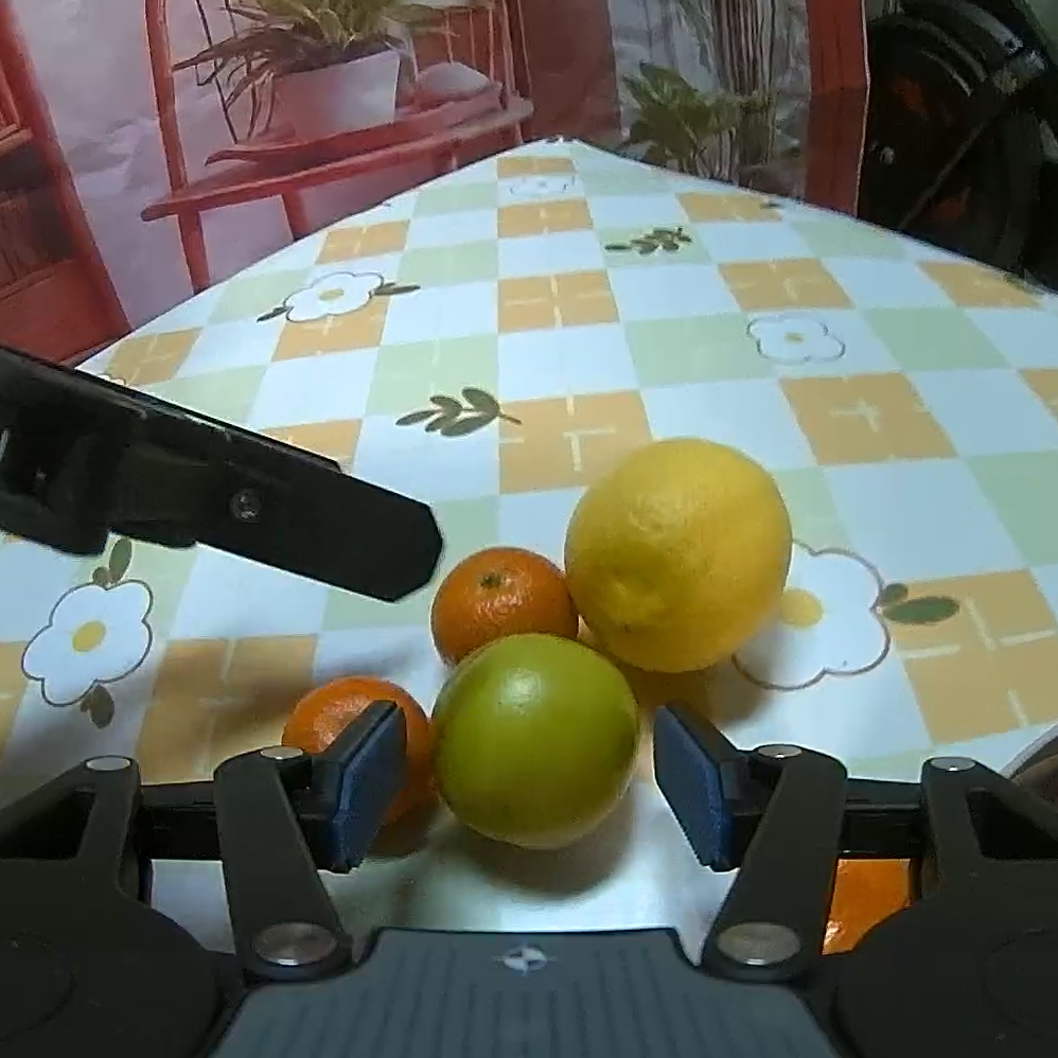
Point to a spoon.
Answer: I can't find the spoon in this picture.
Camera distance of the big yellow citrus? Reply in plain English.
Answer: Depth: 16.9 centimetres.
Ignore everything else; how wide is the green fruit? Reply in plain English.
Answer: I'd put it at 3.8 centimetres.
